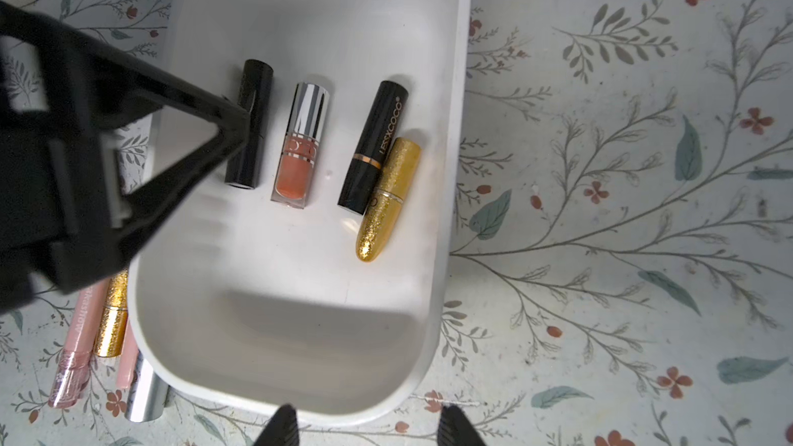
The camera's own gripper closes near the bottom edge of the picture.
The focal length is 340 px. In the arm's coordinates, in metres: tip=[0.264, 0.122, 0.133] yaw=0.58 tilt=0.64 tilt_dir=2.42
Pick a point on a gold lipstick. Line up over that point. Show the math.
Gold lipstick: at (392, 186)
Going straight down, the gripper lands at: (400, 374)
Error right in the image ≈ -0.010 m
Error up in the image ≈ 0.093 m
Image right, in the arm's axes = (cos(yaw), sin(yaw)) = (cos(0.58), sin(0.58)) = (0.836, 0.548)
Image up, in the arm's axes = (-sin(yaw), cos(yaw)) = (-0.548, 0.836)
Move = error right * image right + error up * image up = -0.010 * (0.836, 0.548) + 0.093 * (-0.548, 0.836) = (-0.059, 0.072) m
New position = tip + move = (0.264, 0.122) + (-0.059, 0.072) = (0.205, 0.194) m
Length of the move = sqrt((-0.059)^2 + 0.072^2) = 0.093 m
Lined up to begin with (within 0.02 m)? 0.093 >= 0.02, so no
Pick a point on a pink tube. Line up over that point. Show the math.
Pink tube: at (71, 378)
Going straight down, the gripper lands at: (400, 374)
Error right in the image ≈ -0.252 m
Error up in the image ≈ -0.031 m
Image right, in the arm's axes = (cos(yaw), sin(yaw)) = (cos(0.58), sin(0.58)) = (0.836, 0.548)
Image up, in the arm's axes = (-sin(yaw), cos(yaw)) = (-0.548, 0.836)
Move = error right * image right + error up * image up = -0.252 * (0.836, 0.548) + (-0.031) * (-0.548, 0.836) = (-0.194, -0.164) m
New position = tip + move = (0.264, 0.122) + (-0.194, -0.164) = (0.070, -0.042) m
Length of the move = sqrt((-0.194)^2 + (-0.164)^2) = 0.254 m
Lined up to begin with (within 0.02 m)? 0.254 >= 0.02, so no
